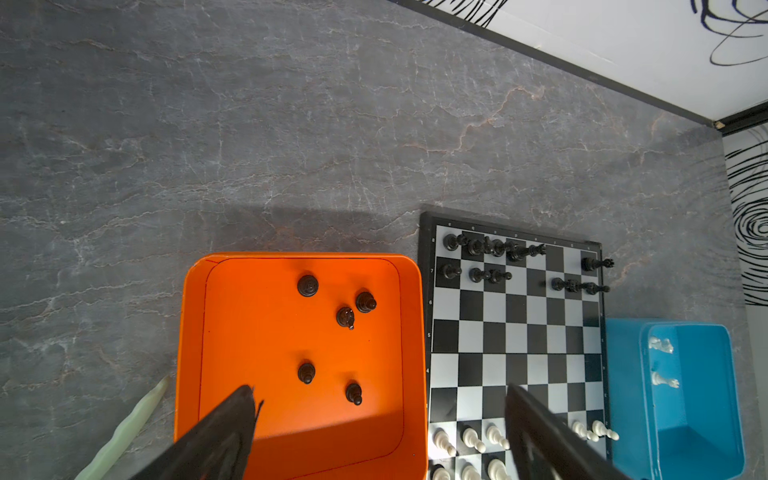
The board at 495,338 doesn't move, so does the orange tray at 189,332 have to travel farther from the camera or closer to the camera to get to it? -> Farther.
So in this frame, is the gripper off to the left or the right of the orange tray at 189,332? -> Right.
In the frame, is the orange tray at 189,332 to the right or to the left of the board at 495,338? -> Left.
